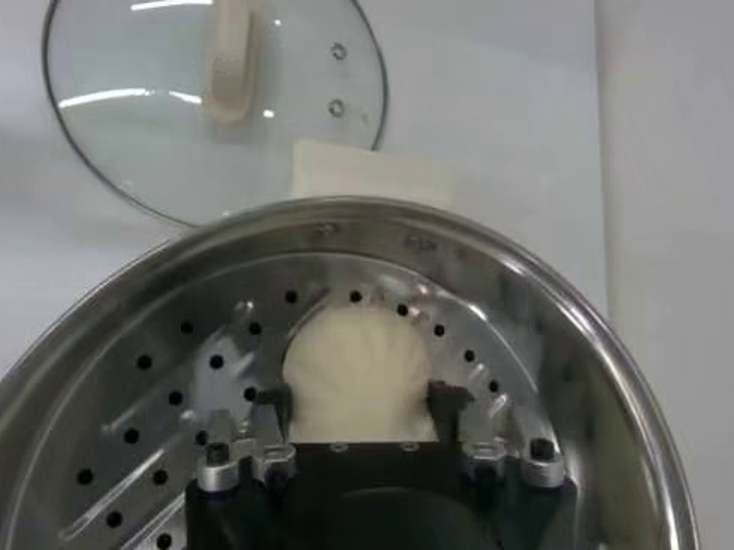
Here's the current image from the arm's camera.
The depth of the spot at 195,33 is 42 cm.
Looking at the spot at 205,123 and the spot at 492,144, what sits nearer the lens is the spot at 205,123.
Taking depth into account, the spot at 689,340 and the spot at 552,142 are 24 cm apart.
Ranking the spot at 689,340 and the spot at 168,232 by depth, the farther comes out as the spot at 689,340.
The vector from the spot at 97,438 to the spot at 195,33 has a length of 34 cm.
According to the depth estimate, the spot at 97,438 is 23 cm from the camera.
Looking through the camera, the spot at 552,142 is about 51 cm away.
